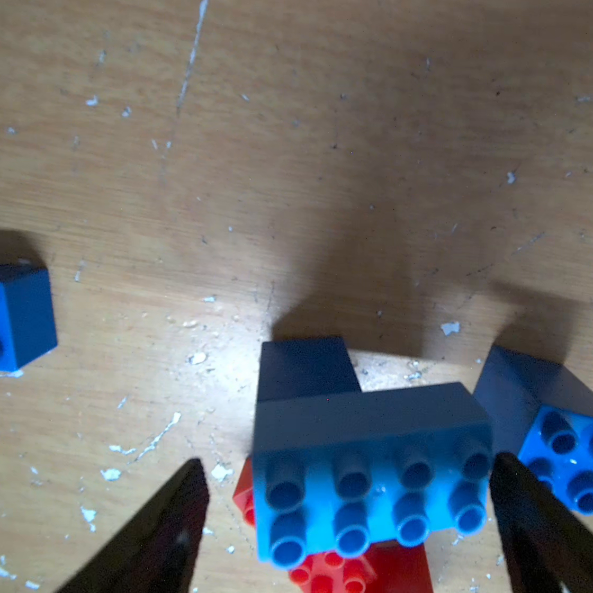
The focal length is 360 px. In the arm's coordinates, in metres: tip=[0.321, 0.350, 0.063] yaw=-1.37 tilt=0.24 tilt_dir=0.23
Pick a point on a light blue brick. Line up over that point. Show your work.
Light blue brick: pixel (370, 486)
Where the gripper would land: (343, 476)
Offset right in the picture: about 0.006 m
Offset up in the picture: about 0.012 m, ignoring height (the point only appears below the landing spot because of the viewpoint)
Picture right, in the arm's axes = (cos(yaw), sin(yaw)) = (cos(-1.37), sin(-1.37)) = (0.199, -0.980)
Picture up, in the arm's axes = (-sin(yaw), cos(yaw)) = (0.980, 0.199)
Move = offset right * picture right + offset up * picture up = 0.006 * (0.199, -0.980) + 0.012 * (0.980, 0.199) = (0.013, -0.003) m
Goal = tip + move = (0.321, 0.350) + (0.013, -0.003) = (0.334, 0.347) m
Distance to move = sqrt(0.013^2 + (-0.003)^2) = 0.013 m
Lined up to begin with (within 0.02 m)? 0.013 < 0.02, so yes
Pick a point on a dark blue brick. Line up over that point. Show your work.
Dark blue brick: pixel (302, 367)
Where the gripper would land: (343, 476)
Offset right in the picture: about -0.014 m
Offset up in the picture: about 0.015 m
Picture right, in the arm's axes = (cos(yaw), sin(yaw)) = (cos(-1.37), sin(-1.37)) = (0.199, -0.980)
Picture up, in the arm's axes = (-sin(yaw), cos(yaw)) = (0.980, 0.199)
Move = offset right * picture right + offset up * picture up = -0.014 * (0.199, -0.980) + 0.015 * (0.980, 0.199) = (0.012, 0.017) m
Goal = tip + move = (0.321, 0.350) + (0.012, 0.017) = (0.333, 0.367) m
Distance to move = sqrt(0.012^2 + 0.017^2) = 0.021 m
Lined up to begin with (within 0.02 m)? 0.021 >= 0.02, so no
